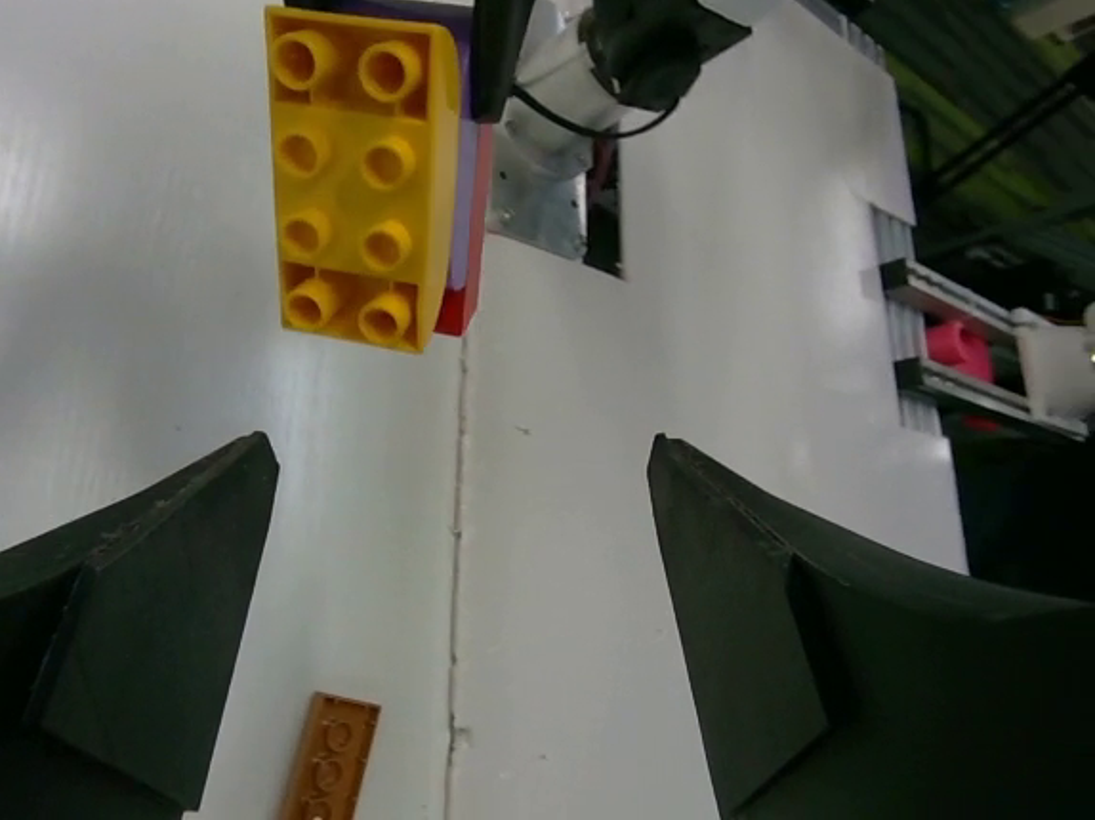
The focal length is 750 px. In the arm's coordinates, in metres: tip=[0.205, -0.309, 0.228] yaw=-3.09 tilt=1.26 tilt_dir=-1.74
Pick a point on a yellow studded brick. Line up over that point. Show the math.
Yellow studded brick: at (363, 172)
Going straight down, the gripper lands at: (198, 542)
Gap right in the picture ≈ -0.032 m (measured in the arm's xy plane; from this camera angle, the point appears right of the landing spot)
Gap up in the picture ≈ 0.044 m
Picture right, in the arm's axes = (cos(yaw), sin(yaw)) = (cos(-3.09), sin(-3.09)) = (-0.999, -0.052)
Picture up, in the arm's axes = (-sin(yaw), cos(yaw)) = (0.052, -0.999)
Move = gap right × picture right + gap up × picture up = -0.032 × (-0.999, -0.052) + 0.044 × (0.052, -0.999) = (0.034, -0.042) m
Target = tip + move = (0.205, -0.309) + (0.034, -0.042) = (0.239, -0.351) m
Length of the move = √(0.034² + (-0.042)²) = 0.054 m
Already lined up (within 0.02 m)? 0.054 ≥ 0.02, so no
